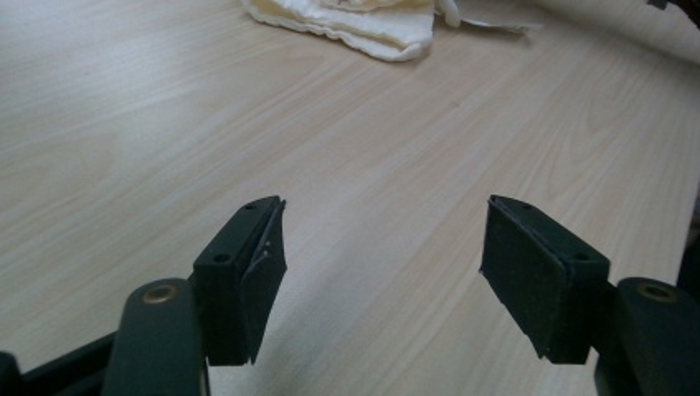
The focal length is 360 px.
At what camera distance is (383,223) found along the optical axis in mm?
175

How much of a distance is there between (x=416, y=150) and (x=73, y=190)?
0.556 ft

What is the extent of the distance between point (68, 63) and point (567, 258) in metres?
0.253

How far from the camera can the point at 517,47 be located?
0.979 feet

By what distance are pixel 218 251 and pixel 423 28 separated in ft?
0.888

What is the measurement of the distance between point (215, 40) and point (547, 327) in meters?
0.243

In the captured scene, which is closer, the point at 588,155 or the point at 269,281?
the point at 269,281

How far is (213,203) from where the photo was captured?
0.164 metres

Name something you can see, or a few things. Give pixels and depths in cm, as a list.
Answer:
- cloth (364, 20): 27.8 cm

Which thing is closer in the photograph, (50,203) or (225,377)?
(225,377)

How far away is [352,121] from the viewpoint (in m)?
0.212

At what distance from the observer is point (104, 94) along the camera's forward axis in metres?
0.190

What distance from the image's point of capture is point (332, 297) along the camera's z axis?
0.149m

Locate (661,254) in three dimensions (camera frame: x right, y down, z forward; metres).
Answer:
(0.170, 0.031, 0.195)

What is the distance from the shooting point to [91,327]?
12.7 cm

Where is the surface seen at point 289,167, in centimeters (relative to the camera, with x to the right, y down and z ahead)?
(-3.1, -1.6, 18.4)

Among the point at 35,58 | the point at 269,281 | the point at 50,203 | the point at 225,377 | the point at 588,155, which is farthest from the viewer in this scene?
the point at 588,155

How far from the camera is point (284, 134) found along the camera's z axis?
196 millimetres
